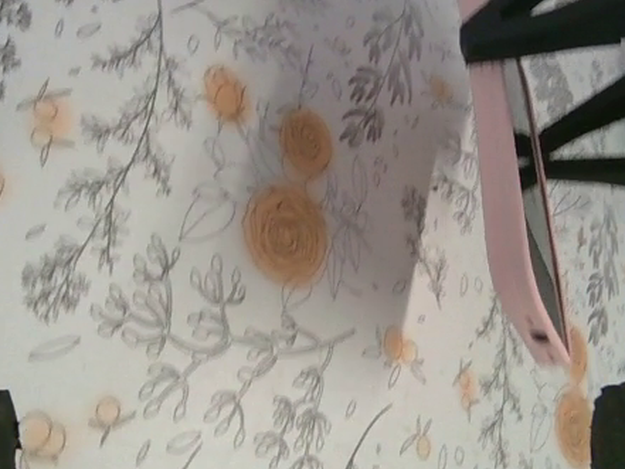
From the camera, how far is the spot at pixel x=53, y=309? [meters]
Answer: That's 0.167m.
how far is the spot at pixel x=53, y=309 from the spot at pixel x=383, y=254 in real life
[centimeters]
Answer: Approximately 13.7cm.
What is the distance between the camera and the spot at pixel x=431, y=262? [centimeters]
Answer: I'd estimate 27.9cm.
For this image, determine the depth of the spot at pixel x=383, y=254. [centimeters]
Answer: It's about 25.9cm away.
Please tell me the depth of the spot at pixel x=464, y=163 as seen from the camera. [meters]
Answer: About 0.314m from the camera.
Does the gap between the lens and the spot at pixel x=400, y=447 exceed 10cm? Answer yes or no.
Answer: yes
